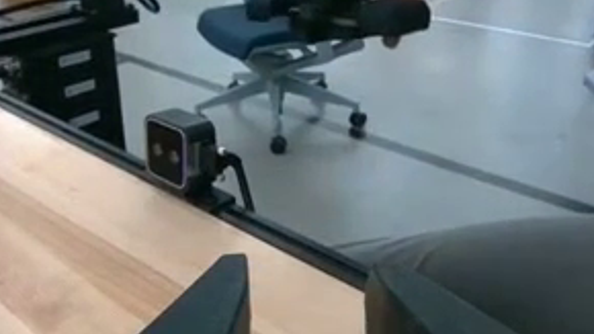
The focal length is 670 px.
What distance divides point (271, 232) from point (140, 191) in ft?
0.344

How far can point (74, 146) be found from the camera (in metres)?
0.513

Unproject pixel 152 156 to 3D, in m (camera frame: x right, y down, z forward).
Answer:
(-0.100, -0.007, 0.452)

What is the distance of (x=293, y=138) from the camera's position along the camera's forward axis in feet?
7.066

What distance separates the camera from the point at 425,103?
94.02 inches

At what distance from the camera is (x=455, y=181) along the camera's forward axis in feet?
6.285

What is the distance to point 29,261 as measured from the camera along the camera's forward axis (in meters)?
0.378

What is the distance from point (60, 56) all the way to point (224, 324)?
0.770 meters

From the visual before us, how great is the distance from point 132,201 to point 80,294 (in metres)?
0.097

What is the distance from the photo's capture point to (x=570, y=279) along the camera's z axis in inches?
20.12

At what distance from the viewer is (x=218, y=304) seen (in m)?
0.085

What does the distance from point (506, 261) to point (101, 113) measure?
0.544m

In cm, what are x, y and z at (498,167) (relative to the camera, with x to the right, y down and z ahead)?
(58.5, 0.0, 198.9)

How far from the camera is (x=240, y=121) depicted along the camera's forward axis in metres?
2.264

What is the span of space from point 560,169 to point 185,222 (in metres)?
1.769

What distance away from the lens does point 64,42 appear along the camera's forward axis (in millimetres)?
780

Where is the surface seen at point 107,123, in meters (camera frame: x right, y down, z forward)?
(-0.251, -0.057, 0.859)

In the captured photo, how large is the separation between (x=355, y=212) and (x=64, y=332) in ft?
4.817
